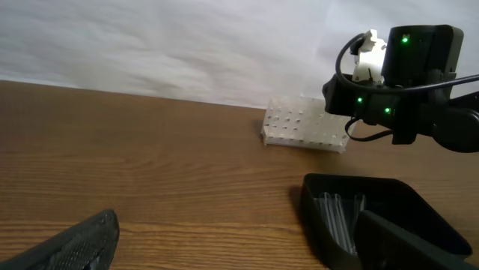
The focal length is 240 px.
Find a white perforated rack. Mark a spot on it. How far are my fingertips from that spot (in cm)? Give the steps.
Where the fingertips would meet: at (234, 225), depth ≈ 9.6 cm
White perforated rack: at (300, 126), depth ≈ 49.3 cm
Forward = object depth − fingertip depth = 49.3 − 9.6 = 39.7 cm
Right of the fingertips ≈ 13.4 cm
Down from the fingertips ≈ -5.4 cm
Distance = √(forward² + right² + down²) = √(39.7² + 13.4² + (-5.4)²) = 42.2 cm
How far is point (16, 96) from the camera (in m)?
0.509
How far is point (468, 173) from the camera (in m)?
0.548
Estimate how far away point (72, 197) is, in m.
0.312
